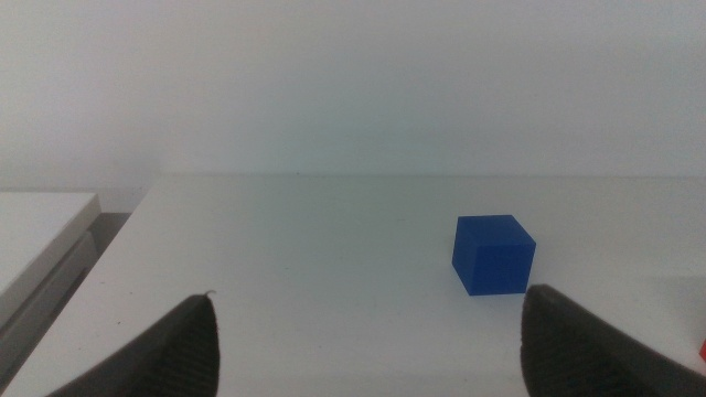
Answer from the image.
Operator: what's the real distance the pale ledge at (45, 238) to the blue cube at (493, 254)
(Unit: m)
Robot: 0.429
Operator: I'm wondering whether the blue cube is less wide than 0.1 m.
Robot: yes
